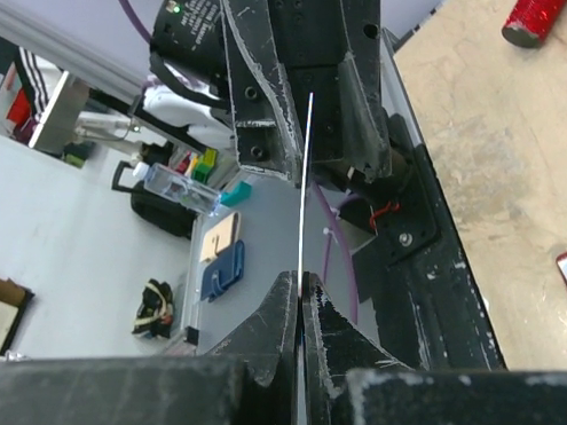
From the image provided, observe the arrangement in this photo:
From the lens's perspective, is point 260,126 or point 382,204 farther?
point 382,204

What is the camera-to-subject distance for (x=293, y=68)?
23.0cm

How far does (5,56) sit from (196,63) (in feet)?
3.104

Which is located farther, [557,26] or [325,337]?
[557,26]

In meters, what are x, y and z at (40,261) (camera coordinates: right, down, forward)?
(-1.340, 0.273, 2.530)

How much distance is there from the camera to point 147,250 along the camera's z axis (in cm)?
290.4

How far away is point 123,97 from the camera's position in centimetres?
73.9

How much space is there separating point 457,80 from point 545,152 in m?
0.166

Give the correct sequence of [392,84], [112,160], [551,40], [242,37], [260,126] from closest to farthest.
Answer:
[242,37] < [260,126] < [551,40] < [392,84] < [112,160]

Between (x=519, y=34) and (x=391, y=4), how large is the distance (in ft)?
0.899

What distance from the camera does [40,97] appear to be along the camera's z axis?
4.521ft

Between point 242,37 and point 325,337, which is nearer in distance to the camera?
point 325,337

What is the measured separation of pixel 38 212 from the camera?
8.733 feet

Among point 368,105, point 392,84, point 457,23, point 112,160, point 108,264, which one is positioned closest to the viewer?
point 368,105

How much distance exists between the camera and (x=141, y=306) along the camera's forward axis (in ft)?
8.695

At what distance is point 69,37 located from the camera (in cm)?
67.5

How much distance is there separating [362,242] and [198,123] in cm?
24.2

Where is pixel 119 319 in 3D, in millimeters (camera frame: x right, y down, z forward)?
(-930, 607, 2582)

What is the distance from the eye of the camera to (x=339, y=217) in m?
0.571

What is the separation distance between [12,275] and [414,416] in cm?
280.2

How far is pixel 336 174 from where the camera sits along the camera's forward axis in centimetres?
43.7

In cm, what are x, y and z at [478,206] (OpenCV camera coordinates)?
(17.9, -0.5, 40.6)

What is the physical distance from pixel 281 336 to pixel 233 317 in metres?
0.634
